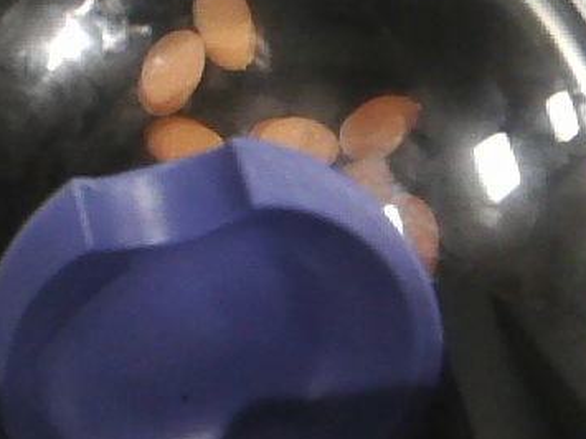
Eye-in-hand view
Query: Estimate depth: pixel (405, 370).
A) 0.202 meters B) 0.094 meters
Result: B) 0.094 meters
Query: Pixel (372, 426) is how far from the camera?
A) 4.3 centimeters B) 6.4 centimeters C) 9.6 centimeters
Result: C) 9.6 centimeters
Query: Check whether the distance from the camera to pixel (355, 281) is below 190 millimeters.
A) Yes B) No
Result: A) Yes
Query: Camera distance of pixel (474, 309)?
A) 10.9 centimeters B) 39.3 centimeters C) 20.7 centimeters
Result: A) 10.9 centimeters
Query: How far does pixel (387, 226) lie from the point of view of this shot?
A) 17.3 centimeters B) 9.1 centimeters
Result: B) 9.1 centimeters
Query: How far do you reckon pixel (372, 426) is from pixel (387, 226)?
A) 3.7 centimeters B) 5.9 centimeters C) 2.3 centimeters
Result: C) 2.3 centimeters
